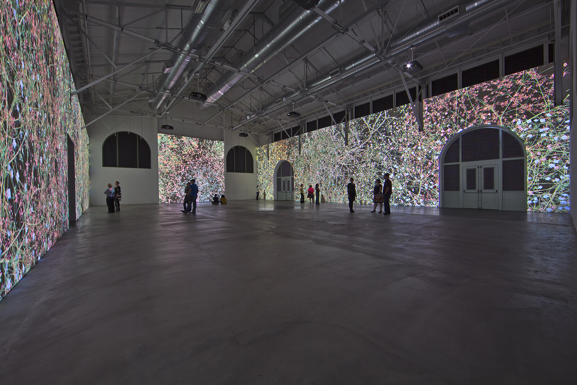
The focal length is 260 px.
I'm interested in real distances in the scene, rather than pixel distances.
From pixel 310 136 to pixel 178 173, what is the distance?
9672mm

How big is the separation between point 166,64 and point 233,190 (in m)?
11.8

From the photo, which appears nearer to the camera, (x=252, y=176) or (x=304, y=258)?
(x=304, y=258)

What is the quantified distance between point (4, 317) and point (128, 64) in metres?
9.02

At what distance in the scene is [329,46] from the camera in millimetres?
11281

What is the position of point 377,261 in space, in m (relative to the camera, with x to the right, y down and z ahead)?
(1.10, 0.85, 3.17)

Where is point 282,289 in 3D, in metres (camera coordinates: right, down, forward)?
(-0.05, 0.88, 2.35)

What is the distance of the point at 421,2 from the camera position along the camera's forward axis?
8.47 meters

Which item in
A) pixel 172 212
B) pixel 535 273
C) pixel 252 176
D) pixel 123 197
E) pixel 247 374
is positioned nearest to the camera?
pixel 247 374

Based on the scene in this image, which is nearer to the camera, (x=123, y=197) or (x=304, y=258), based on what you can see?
(x=304, y=258)

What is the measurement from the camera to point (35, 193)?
332 centimetres

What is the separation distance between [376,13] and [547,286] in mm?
9861

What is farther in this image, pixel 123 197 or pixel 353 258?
pixel 123 197

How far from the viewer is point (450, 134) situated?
10961 mm

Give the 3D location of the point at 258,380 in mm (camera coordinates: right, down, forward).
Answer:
(-146, 904, 1238)

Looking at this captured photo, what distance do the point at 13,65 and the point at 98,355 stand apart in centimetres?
308

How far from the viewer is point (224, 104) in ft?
61.5

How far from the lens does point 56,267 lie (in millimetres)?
3098

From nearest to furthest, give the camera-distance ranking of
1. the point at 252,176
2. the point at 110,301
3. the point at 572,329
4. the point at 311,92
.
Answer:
the point at 572,329 < the point at 110,301 < the point at 311,92 < the point at 252,176

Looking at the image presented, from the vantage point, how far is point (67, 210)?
6.14 meters

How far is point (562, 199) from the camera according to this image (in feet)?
28.0

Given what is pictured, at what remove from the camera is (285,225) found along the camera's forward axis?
643 centimetres

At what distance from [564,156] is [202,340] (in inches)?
464
